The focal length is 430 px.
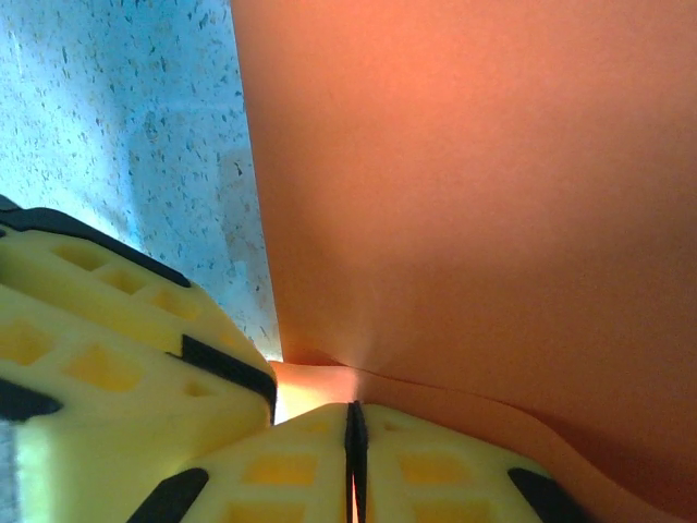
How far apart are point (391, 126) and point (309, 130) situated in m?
0.019

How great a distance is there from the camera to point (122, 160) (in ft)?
0.468

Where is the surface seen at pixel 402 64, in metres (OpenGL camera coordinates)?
(0.008, 0.030, -0.064)

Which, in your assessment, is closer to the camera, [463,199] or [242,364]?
[463,199]

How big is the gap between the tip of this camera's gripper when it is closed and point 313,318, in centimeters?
2.5

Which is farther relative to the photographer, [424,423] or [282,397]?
[282,397]

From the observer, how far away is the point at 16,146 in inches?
8.89

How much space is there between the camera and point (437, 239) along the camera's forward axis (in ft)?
0.222

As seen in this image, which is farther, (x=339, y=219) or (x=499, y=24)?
(x=339, y=219)

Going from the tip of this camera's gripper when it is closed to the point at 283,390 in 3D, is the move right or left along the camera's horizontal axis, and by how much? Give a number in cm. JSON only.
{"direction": "left", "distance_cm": 1.8}

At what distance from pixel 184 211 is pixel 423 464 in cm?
9.4

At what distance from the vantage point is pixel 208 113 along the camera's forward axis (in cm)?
10.3

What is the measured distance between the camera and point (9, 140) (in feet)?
0.764

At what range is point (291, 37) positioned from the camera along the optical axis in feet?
0.256

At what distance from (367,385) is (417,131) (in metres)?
0.051

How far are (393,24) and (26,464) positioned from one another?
0.076 metres

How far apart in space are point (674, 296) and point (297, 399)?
81mm

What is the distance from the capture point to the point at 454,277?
6.7 centimetres

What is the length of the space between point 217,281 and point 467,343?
0.077 meters

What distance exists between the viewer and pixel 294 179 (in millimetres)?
87

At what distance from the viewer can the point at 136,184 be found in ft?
0.460

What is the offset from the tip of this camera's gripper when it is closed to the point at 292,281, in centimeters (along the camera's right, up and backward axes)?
(-1.4, 3.1, -0.3)

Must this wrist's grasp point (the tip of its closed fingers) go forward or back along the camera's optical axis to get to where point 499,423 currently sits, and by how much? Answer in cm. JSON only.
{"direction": "back", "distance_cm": 2.5}

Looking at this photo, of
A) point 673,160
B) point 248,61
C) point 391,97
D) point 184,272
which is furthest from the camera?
point 184,272

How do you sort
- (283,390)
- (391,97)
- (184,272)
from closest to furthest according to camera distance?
(391,97) < (283,390) < (184,272)

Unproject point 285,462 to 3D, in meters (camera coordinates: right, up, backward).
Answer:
(-0.010, -0.032, -0.068)

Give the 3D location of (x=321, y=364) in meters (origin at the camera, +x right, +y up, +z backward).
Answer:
(-0.006, -0.022, -0.096)
